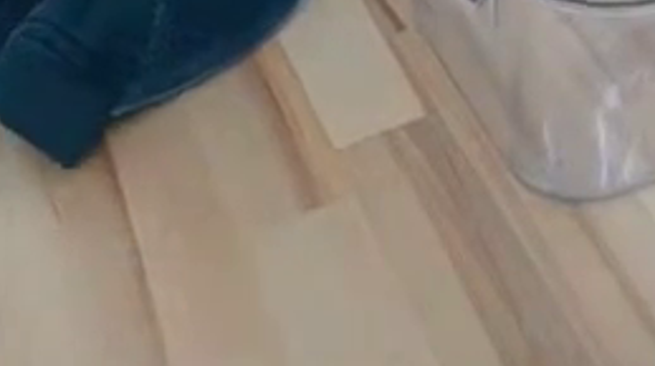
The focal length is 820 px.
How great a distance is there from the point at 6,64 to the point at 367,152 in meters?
0.159

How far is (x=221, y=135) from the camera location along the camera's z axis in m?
0.371

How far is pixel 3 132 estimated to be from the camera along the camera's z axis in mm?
391

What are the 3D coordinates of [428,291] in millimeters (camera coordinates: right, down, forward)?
(36, 41, 314)

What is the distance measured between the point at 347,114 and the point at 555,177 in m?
0.090

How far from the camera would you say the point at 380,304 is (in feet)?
1.026

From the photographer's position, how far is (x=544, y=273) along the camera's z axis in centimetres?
31.3

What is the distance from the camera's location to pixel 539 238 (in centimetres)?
32.2

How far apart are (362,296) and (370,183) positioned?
0.053 metres

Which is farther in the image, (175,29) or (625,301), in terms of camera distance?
(175,29)

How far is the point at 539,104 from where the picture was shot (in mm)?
305

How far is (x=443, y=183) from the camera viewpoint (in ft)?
1.124

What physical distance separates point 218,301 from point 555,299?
12.3cm

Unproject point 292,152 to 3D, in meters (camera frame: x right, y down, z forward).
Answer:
(-0.016, -0.013, 0.361)

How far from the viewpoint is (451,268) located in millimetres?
318

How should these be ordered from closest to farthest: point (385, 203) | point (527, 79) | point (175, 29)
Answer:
point (527, 79), point (385, 203), point (175, 29)

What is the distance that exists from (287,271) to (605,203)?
0.121 meters

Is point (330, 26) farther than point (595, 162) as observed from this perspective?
Yes

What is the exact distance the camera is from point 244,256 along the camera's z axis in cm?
33.2

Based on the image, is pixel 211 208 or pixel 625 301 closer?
pixel 625 301

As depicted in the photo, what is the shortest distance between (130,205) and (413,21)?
0.154 meters

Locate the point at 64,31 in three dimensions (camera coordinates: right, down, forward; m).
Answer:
(-0.113, -0.066, 0.349)

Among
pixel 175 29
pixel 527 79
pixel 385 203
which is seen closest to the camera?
pixel 527 79
